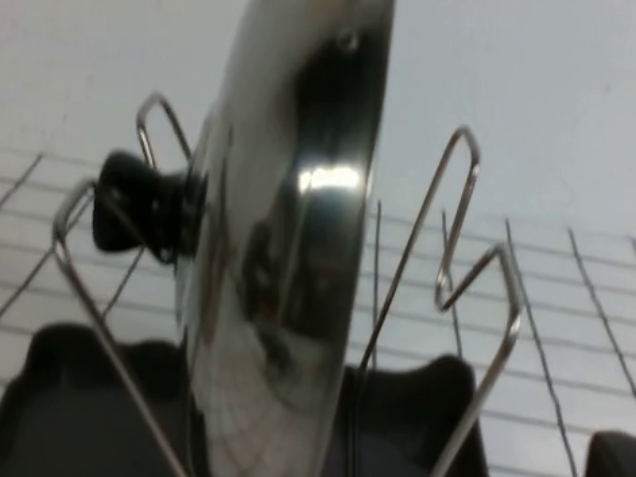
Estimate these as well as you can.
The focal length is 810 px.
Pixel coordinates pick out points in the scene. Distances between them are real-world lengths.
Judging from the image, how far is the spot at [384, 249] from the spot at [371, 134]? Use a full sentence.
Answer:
Going straight from the spot at [384, 249] to the spot at [371, 134] covers 38.9 cm.
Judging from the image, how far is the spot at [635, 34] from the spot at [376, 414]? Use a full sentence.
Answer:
Going straight from the spot at [635, 34] to the spot at [376, 414] covers 29.5 cm.
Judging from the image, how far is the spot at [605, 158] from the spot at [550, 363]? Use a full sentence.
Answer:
Going straight from the spot at [605, 158] to the spot at [550, 363] covers 17.9 cm.
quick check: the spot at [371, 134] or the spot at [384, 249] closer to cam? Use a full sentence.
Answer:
Comparing the spot at [371, 134] with the spot at [384, 249], the nearer to the camera is the spot at [371, 134].
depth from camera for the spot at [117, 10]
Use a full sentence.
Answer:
The depth of the spot at [117, 10] is 52.5 cm.
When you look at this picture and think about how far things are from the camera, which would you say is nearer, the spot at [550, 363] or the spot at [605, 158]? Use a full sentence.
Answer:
Weighing the spot at [550, 363] against the spot at [605, 158] for camera distance, the nearer is the spot at [550, 363].
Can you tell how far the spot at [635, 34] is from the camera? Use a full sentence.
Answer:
The camera is separated from the spot at [635, 34] by 51.3 cm.
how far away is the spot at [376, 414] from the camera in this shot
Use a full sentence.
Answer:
The camera sees the spot at [376, 414] at a depth of 39.2 cm.
